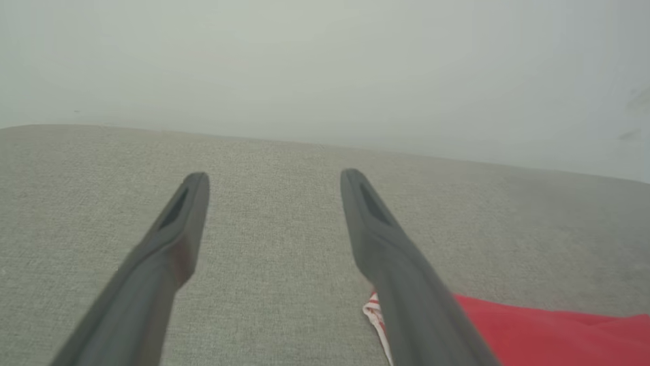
Input: What's the z-distance of the spot at [597, 131] from the camera?
1. 347.2cm
2. 122.7cm
3. 206.4cm
4. 72.9cm
Output: 4
Input: Can you estimate how far the spot at [589, 185] is from the spot at [401, 189]?
1. 6.6cm
2. 31.2cm
3. 3.0cm
4. 14.4cm
Output: 2
Input: Which is the far one, the spot at [569, 318] or the spot at [589, 185]?
1. the spot at [589, 185]
2. the spot at [569, 318]
Output: 1
Input: So how far away from us is the spot at [401, 189] in this picture?
1. 79.9cm
2. 40.6cm
Output: 2
Input: What's the range from the camera to the spot at [312, 300]?
1. 83.7cm
2. 25.5cm
3. 46.2cm
Output: 2
Input: Any idea how far the spot at [368, 293] is from the spot at [312, 300]?
1. 2.5cm
2. 4.5cm
Output: 2
